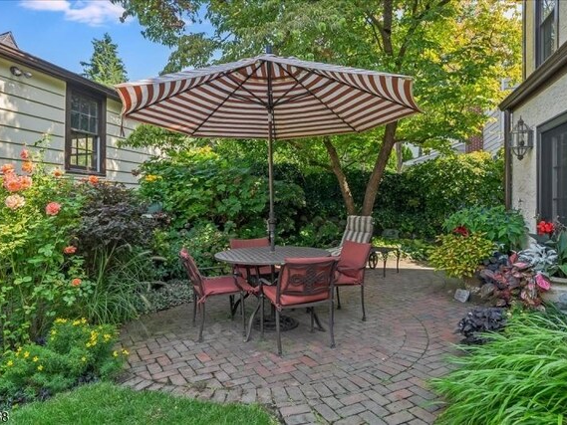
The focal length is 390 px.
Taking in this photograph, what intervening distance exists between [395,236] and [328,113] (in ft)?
18.1

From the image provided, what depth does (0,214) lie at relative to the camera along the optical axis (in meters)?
3.60

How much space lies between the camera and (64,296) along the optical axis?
11.5ft

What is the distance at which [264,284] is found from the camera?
13.3 feet

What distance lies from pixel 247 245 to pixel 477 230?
11.0 ft

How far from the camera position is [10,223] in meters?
3.51

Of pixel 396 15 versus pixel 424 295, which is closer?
pixel 424 295

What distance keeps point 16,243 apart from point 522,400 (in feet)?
13.0

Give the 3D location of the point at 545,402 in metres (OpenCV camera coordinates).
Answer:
(1.44, 1.05, 2.18)

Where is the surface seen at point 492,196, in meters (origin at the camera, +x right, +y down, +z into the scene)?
(5.26, -0.40, 9.90)

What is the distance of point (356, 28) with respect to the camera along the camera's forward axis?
25.1ft

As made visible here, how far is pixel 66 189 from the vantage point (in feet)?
13.5

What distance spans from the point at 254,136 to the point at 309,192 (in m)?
4.25

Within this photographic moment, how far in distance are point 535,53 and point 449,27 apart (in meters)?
2.40

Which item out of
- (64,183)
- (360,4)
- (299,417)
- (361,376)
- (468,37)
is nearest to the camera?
(299,417)

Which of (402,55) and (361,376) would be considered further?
(402,55)

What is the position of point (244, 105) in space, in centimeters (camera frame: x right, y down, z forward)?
(-52, -143, 513)

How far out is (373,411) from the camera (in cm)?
264

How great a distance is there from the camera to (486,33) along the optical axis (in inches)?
334

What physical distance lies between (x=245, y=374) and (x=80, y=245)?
2.26 m

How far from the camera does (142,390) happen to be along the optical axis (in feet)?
9.53

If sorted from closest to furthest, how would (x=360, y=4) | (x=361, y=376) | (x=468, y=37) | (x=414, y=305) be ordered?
1. (x=361, y=376)
2. (x=414, y=305)
3. (x=360, y=4)
4. (x=468, y=37)
